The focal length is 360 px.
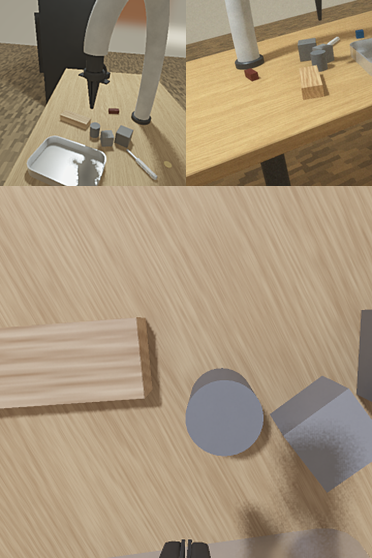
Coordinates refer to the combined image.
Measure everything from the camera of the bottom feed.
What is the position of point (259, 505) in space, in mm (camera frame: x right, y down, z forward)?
(48, 87, 231)

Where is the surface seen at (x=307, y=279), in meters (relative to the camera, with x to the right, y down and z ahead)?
(0.072, -0.055, 0.209)

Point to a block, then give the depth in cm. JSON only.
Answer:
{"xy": [330, 431], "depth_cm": 17.8}

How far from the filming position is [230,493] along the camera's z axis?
0.758 feet

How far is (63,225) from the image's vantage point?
215 millimetres

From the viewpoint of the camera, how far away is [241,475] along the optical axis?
229 millimetres

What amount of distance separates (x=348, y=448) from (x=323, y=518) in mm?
76

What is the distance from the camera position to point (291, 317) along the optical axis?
0.213 m

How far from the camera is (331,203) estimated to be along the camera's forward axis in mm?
202

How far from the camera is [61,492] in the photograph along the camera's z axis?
0.239 m

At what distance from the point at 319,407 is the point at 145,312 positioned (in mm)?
114

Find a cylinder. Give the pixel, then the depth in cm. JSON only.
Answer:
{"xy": [223, 413], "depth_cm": 17.7}

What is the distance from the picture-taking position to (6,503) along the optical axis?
0.242 metres

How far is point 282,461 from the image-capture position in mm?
226

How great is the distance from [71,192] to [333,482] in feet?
0.711
